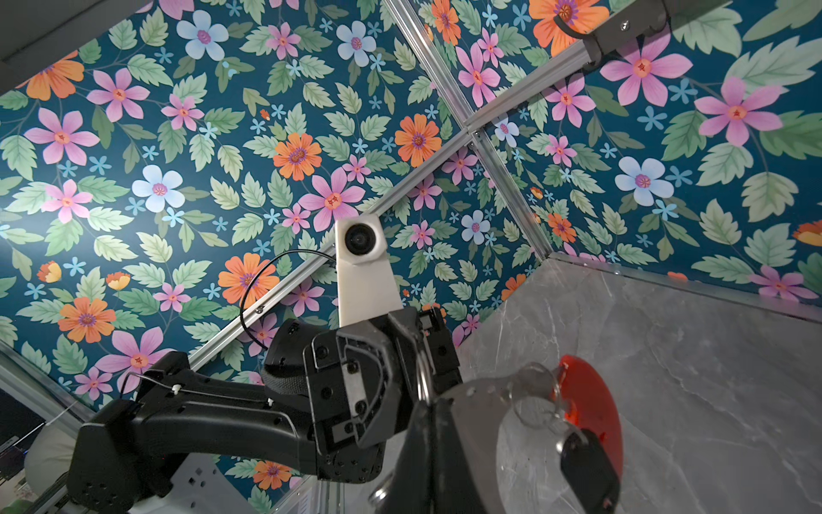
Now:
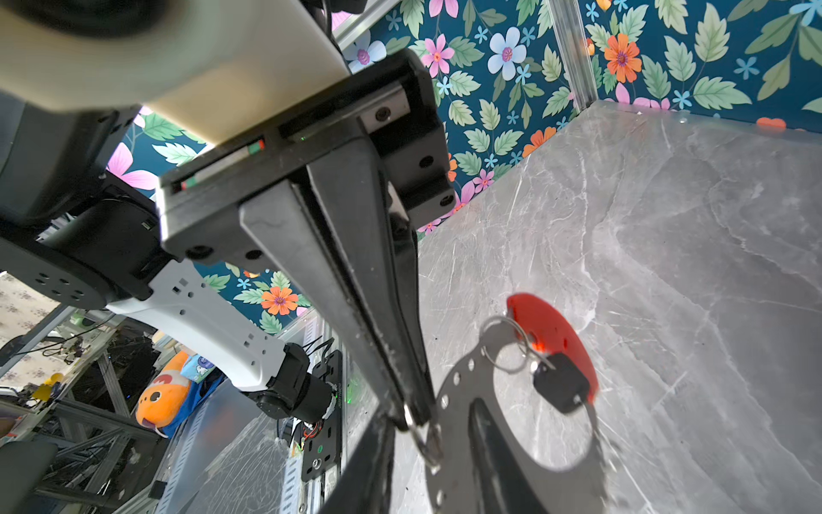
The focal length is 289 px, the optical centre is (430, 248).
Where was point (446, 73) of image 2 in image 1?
[430, 245]
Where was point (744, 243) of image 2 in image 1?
[682, 383]
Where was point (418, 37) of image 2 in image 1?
[406, 224]
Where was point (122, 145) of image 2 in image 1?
[157, 329]
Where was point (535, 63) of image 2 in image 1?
[498, 230]
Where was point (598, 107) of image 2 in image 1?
[554, 259]
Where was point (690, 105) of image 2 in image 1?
[619, 260]
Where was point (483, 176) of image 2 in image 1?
[470, 320]
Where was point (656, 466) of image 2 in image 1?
out of view
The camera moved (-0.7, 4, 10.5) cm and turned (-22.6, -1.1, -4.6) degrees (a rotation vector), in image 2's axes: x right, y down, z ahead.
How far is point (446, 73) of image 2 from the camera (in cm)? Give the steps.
In image 1: (430, 245)
Lens distortion: small, but non-square pixels can throw off triangulation
Estimated depth ~ 60.6 cm
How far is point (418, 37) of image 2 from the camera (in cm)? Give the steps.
In image 1: (406, 224)
Lens distortion: small, but non-square pixels can throw off triangulation
Estimated depth ~ 56.3 cm
